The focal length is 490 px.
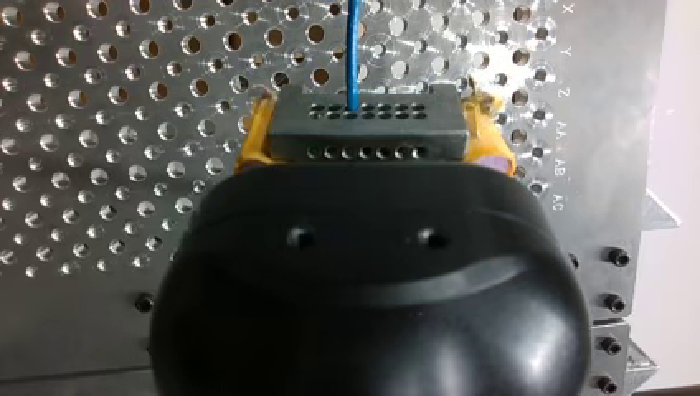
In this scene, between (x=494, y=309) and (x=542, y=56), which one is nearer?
(x=494, y=309)

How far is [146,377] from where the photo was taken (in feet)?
0.987

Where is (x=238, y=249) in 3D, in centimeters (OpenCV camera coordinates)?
(-1.7, 0.7, 7.7)

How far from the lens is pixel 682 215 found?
30.4cm

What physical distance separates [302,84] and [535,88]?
0.389 ft

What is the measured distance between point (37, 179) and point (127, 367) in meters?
0.121

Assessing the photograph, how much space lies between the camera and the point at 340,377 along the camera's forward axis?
6.6 centimetres

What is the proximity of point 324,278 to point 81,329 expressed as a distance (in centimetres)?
27.1

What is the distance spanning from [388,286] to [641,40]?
24.5cm

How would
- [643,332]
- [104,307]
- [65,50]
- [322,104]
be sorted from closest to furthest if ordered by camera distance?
[322,104] → [65,50] → [104,307] → [643,332]

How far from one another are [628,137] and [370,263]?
0.243 meters

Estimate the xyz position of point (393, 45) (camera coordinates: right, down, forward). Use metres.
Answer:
(0.022, -0.077, 0.243)

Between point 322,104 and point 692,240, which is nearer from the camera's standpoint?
point 322,104

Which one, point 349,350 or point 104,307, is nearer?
point 349,350

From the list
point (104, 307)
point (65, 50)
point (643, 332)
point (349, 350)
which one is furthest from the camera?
point (643, 332)

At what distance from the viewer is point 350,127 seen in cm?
11.9

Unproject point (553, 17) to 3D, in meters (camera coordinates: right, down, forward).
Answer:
(0.100, -0.090, 0.242)

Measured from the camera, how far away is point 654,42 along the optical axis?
24.8 cm

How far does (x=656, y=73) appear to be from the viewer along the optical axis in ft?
0.829

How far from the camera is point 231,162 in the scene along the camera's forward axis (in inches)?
10.20

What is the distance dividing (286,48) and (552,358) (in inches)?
8.01

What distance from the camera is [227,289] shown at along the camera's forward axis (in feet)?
0.241

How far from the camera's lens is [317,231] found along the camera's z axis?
79 mm
